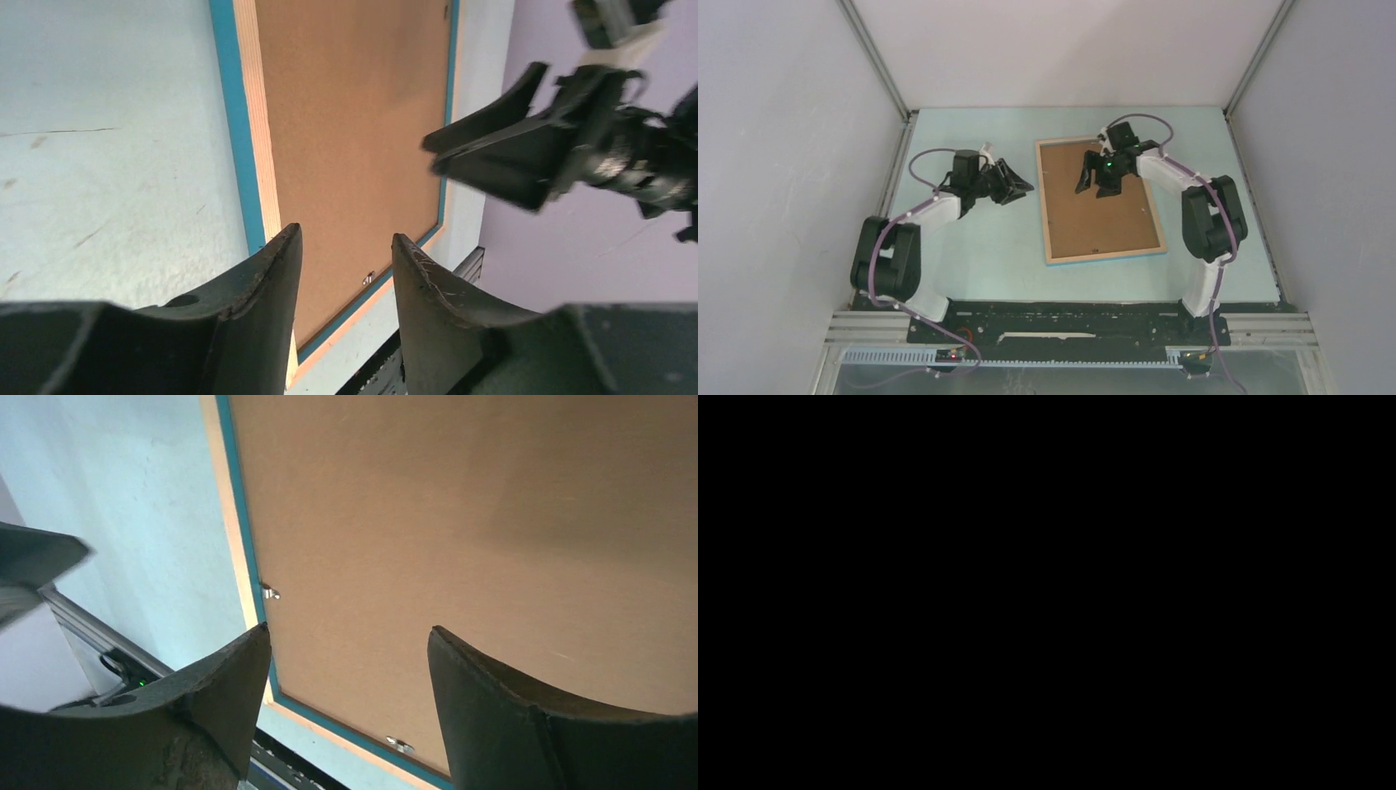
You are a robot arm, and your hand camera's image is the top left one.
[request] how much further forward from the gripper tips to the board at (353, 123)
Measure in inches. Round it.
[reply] 6 inches
